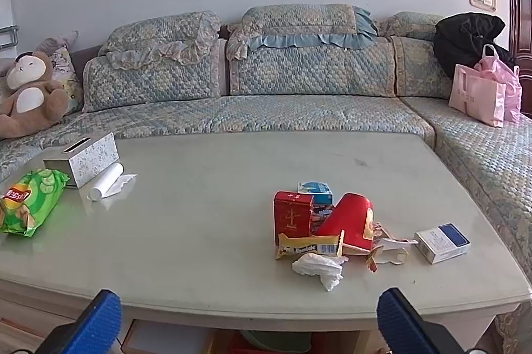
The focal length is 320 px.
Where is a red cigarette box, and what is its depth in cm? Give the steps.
Location: (293, 209)
Edge pixels: (274, 218), (311, 218)
Size in the image = 311 - 274 = 37 px
Physical size ≈ 5.7 cm
Depth = focal length × physical size / size in the image = 320 × 5.7 / 37 = 49.3 cm
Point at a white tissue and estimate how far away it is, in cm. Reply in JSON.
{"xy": [310, 263], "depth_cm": 42.9}
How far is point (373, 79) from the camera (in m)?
1.57
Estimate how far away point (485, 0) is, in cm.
149.9
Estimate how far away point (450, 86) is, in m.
1.51
